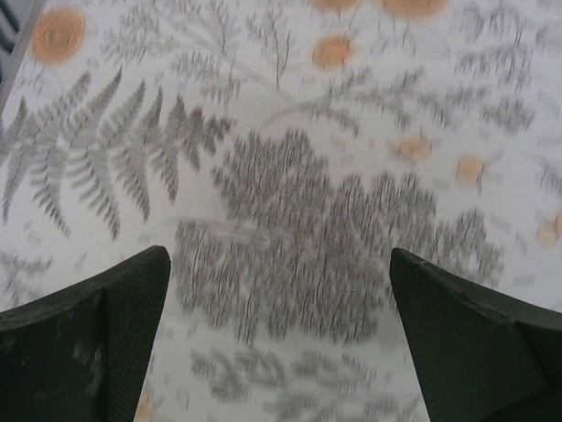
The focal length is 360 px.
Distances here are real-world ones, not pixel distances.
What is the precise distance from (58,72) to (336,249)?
0.666 feet

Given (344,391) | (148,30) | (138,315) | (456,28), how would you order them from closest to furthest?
1. (138,315)
2. (344,391)
3. (456,28)
4. (148,30)

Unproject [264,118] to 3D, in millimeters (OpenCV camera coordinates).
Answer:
(-9, -50, 193)

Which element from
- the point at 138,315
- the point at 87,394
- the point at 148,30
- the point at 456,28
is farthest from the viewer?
the point at 148,30

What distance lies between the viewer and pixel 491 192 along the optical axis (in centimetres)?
16.8

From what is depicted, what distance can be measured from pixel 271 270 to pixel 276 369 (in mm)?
46

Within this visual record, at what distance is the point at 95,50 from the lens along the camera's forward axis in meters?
0.22

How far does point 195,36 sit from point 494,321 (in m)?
0.21

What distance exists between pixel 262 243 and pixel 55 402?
0.375 feet

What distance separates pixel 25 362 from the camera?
0.218 feet

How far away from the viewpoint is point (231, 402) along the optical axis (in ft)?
0.55

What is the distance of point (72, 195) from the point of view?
20.2cm

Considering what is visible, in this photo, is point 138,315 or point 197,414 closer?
point 138,315

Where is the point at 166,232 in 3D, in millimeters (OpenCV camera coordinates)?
(-61, 11, 189)

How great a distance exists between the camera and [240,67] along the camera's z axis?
201 millimetres

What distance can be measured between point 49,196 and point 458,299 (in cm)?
21.5

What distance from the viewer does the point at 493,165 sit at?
0.17 metres

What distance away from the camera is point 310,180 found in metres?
0.18

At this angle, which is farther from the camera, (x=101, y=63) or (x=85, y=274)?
(x=101, y=63)

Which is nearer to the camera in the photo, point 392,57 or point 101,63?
point 392,57

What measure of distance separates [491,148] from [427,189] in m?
0.04

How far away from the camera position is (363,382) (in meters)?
0.16

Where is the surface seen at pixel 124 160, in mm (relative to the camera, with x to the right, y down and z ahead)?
(-89, -29, 201)
